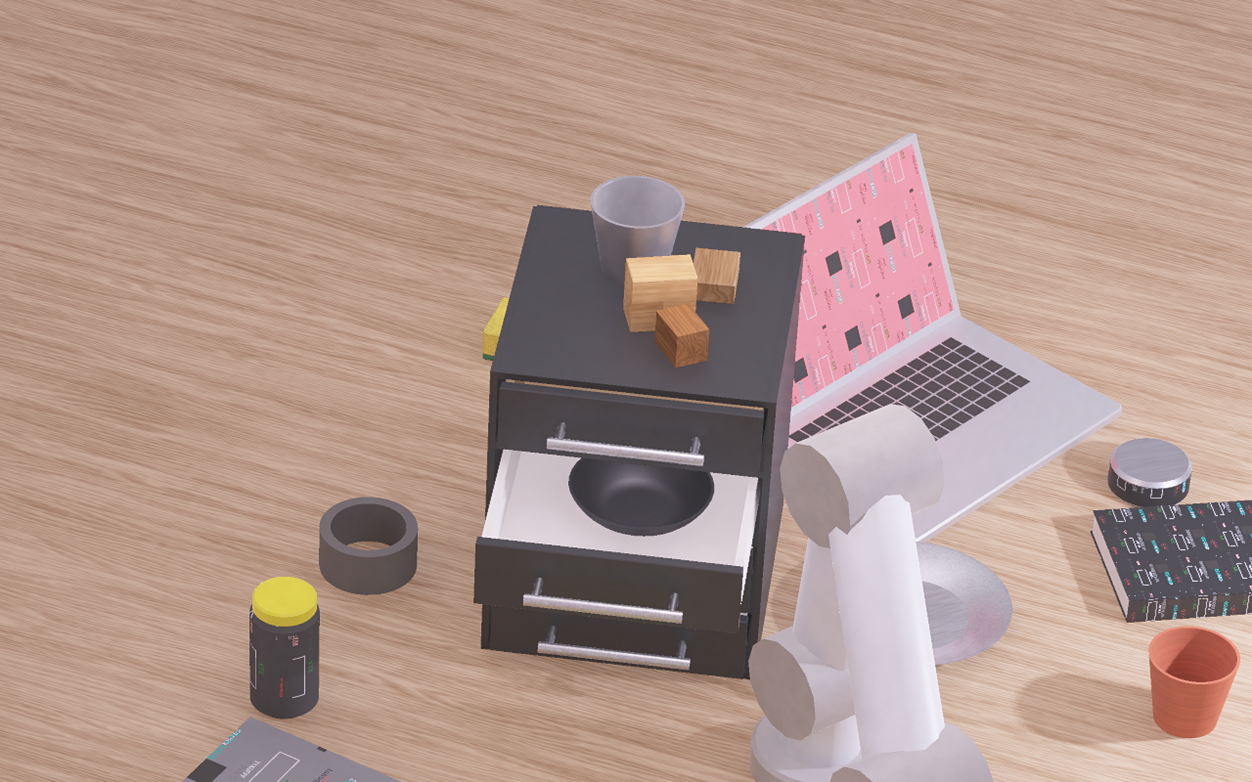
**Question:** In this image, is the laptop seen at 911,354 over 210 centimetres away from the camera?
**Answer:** Yep

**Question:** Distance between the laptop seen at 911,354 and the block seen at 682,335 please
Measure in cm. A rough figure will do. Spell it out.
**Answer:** Sixty-seven centimetres

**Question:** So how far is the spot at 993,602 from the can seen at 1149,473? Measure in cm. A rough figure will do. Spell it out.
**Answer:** Twenty-six centimetres

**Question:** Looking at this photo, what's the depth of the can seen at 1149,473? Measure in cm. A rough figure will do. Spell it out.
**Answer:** Four hundred seventy-eight centimetres

